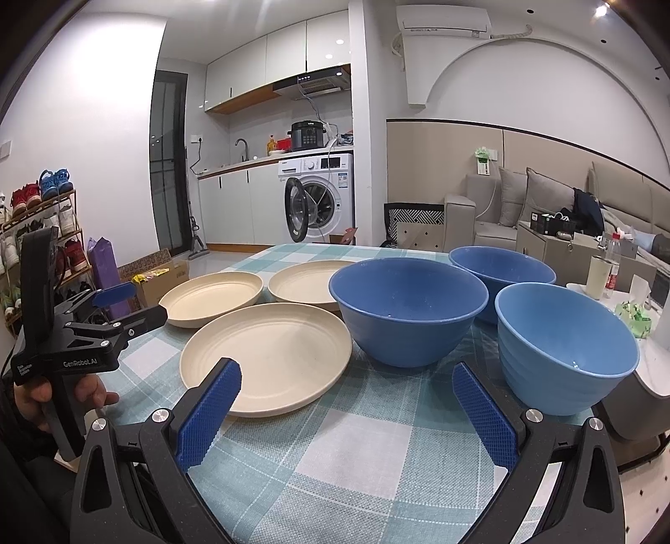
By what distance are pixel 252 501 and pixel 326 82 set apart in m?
2.593

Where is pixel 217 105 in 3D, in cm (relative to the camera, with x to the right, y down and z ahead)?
(-143.0, -204.2, 202.2)

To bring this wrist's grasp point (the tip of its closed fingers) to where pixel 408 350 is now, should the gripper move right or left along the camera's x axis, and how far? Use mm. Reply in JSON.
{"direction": "right", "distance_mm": 53}

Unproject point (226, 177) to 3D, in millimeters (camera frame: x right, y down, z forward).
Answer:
(-1207, -1125, 2187)

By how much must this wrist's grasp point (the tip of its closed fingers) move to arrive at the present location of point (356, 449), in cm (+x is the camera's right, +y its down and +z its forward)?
(0.6, 9.1, 4.8)

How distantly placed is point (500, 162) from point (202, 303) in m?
2.313

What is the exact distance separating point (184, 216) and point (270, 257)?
236.0cm

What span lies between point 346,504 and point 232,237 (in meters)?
2.719

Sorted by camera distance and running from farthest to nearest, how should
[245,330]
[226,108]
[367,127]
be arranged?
[226,108]
[367,127]
[245,330]

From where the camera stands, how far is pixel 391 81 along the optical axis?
174.6 cm

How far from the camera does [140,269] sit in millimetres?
1337

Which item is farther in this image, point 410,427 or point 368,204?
point 368,204

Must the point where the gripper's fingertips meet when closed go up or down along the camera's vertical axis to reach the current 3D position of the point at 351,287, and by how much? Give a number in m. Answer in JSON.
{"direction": "up", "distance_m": 0.039}

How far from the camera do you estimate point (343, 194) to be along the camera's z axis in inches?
70.52

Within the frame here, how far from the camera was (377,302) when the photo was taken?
0.325 metres

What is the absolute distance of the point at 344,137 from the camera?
1.735 meters

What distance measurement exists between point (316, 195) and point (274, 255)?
4.311 feet

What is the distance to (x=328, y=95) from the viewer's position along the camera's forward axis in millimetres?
2013

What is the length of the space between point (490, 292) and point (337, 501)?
0.277 metres

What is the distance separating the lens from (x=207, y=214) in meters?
2.468

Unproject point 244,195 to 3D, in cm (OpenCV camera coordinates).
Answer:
(-97.8, -89.9, 219.0)

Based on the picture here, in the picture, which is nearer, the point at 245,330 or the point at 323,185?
the point at 245,330

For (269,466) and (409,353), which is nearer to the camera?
(269,466)

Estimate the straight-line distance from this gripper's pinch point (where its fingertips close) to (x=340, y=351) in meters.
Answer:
0.145

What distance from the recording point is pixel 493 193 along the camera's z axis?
171.9 cm

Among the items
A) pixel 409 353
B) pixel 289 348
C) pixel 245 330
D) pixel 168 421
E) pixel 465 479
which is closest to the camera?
pixel 168 421

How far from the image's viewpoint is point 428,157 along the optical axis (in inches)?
76.50
